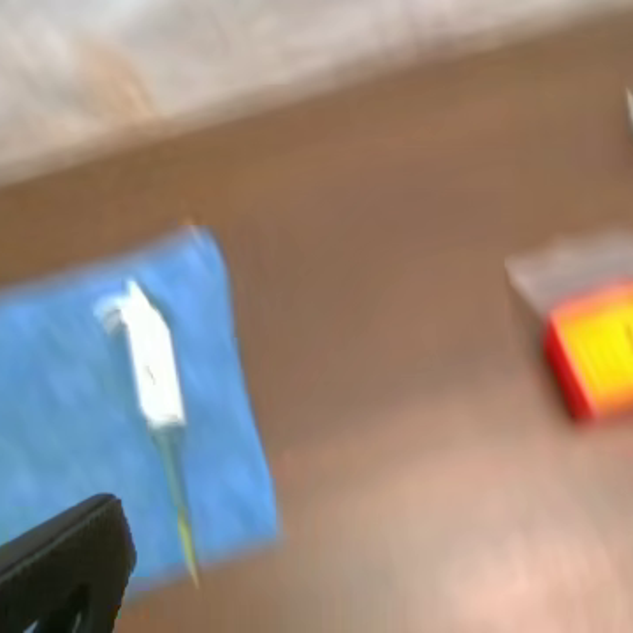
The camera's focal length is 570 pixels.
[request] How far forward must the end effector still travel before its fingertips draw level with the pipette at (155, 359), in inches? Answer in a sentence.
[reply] Depth-wise, along the approach, the pipette at (155, 359) lies in front of the fingers by 13.1 in.
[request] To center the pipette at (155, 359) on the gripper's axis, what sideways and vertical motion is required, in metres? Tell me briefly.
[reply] Move 0.222 m left and 0.173 m down.
